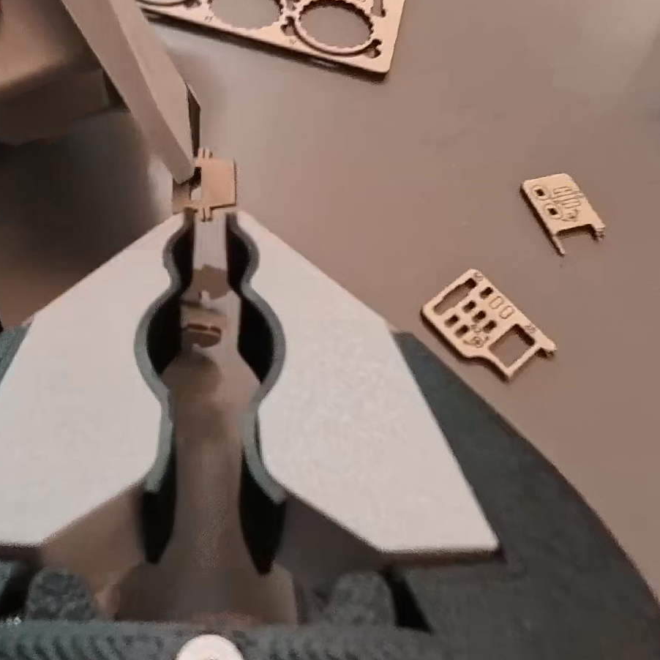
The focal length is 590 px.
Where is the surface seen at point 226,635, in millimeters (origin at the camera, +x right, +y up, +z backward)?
(-10, -27, -55)

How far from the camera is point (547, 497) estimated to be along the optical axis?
7.8 cm

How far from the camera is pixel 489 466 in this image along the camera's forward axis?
0.263ft

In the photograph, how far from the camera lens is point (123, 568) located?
7.5cm

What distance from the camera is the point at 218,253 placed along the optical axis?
0.20 metres

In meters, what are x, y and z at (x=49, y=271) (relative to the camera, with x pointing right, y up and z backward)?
(-0.095, 0.020, -0.183)

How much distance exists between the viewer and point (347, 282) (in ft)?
0.69

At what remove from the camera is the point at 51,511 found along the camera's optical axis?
0.06 meters

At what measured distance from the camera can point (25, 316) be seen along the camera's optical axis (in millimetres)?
175

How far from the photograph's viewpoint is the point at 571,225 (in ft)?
0.80

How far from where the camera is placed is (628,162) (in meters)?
0.27
